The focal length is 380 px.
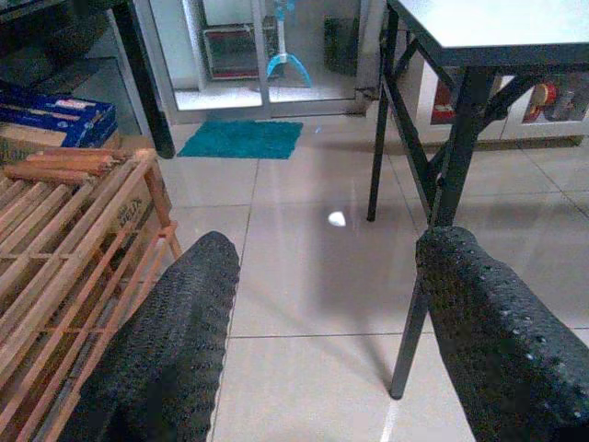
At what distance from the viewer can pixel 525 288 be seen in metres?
0.071

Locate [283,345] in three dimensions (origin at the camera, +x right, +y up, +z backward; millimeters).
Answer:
(-32, -301, -895)

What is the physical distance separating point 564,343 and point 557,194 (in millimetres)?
1515

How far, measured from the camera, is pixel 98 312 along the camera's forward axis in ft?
2.163

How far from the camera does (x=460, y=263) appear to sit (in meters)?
0.080

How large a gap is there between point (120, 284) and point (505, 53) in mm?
823

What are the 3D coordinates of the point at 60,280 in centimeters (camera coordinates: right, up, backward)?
(-30.6, -7.8, -48.2)

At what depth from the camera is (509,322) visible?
0.064m

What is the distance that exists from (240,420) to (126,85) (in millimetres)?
1238

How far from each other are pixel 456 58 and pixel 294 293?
763mm

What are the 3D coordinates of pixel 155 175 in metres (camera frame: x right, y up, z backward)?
(-0.293, 0.091, -0.773)

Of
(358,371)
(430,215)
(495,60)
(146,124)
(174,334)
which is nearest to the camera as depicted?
(174,334)

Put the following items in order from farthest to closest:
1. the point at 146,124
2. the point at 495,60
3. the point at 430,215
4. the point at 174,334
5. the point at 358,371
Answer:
the point at 146,124
the point at 358,371
the point at 430,215
the point at 495,60
the point at 174,334

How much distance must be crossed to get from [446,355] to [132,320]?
66 millimetres

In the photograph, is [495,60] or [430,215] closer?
[495,60]

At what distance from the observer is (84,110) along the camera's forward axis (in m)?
0.910

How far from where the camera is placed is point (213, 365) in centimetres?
7.8

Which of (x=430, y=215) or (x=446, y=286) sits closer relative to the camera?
(x=446, y=286)

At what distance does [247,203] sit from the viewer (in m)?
1.312

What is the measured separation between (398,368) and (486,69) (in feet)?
1.842

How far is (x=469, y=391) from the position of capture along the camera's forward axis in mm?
73

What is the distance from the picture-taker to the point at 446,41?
0.363m

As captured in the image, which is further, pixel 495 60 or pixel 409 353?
pixel 409 353
